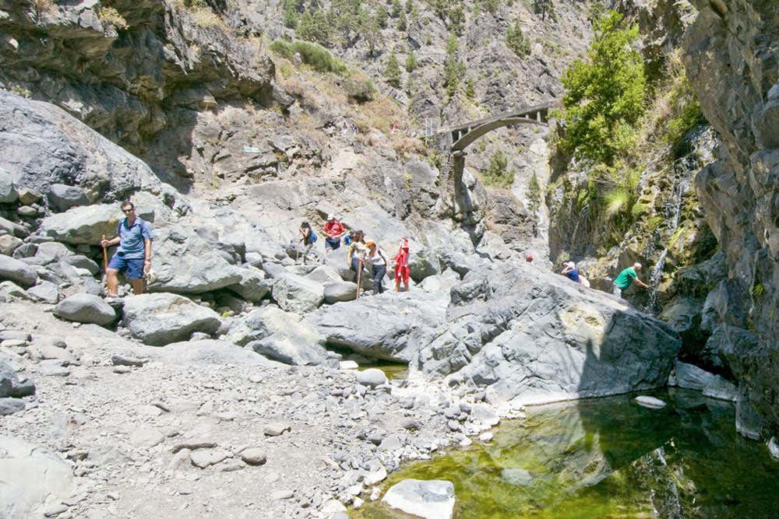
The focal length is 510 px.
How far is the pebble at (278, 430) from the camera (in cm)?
610.4
